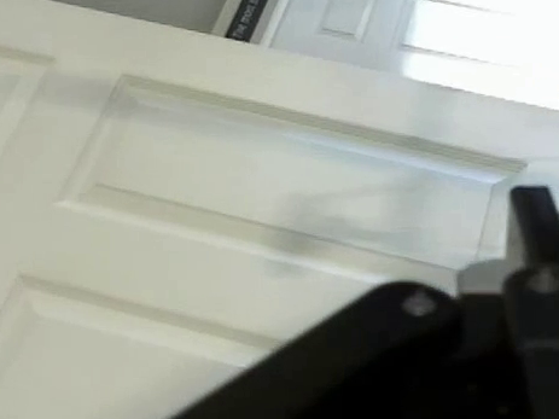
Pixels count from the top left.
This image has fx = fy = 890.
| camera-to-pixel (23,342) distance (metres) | 1.155 |
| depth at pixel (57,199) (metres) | 1.244 |
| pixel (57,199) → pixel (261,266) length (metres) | 0.294 |
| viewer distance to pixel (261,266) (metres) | 1.173 |
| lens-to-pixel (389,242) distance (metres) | 1.182 |
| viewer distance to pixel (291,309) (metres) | 1.144 |
